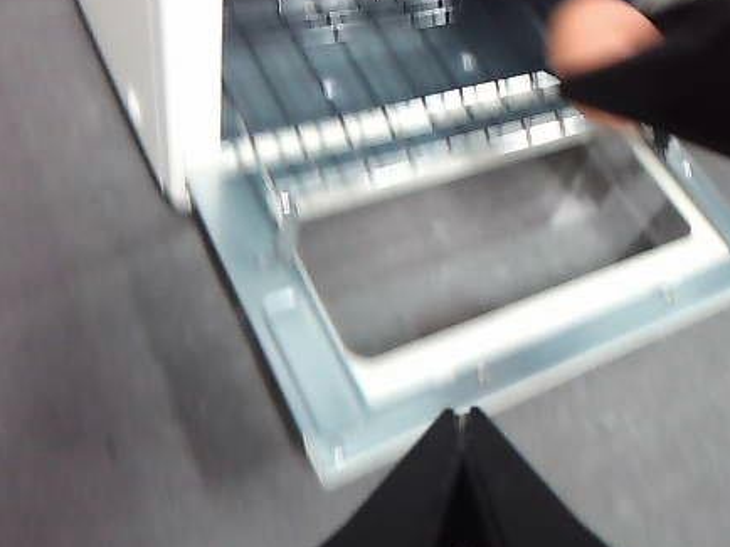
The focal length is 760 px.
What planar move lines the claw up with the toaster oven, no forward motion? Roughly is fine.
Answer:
Left: 99 millimetres, then up: 36 millimetres.
